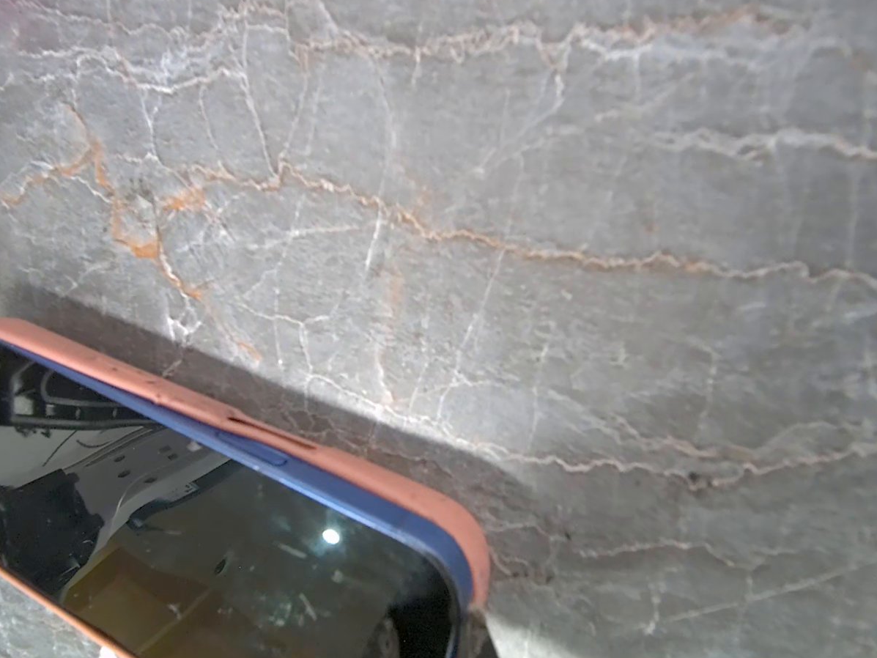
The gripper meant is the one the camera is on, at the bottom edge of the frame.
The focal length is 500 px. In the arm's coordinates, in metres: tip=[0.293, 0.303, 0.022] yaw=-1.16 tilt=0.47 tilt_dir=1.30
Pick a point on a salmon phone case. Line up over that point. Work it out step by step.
Salmon phone case: pixel (395, 493)
Spot straight below the gripper: (421, 650)
Offset right in the picture ≈ -0.008 m
Offset up in the picture ≈ 0.026 m
Picture right, in the arm's axes = (cos(yaw), sin(yaw)) = (cos(-1.16), sin(-1.16)) = (0.399, -0.917)
Picture up, in the arm's axes = (-sin(yaw), cos(yaw)) = (0.917, 0.399)
Move = offset right * picture right + offset up * picture up = -0.008 * (0.399, -0.917) + 0.026 * (0.917, 0.399) = (0.021, 0.018) m
Goal = tip + move = (0.293, 0.303) + (0.021, 0.018) = (0.314, 0.321) m
Distance to move = sqrt(0.021^2 + 0.018^2) = 0.028 m
Lined up before the move (within 0.02 m)? 0.028 >= 0.02, so no
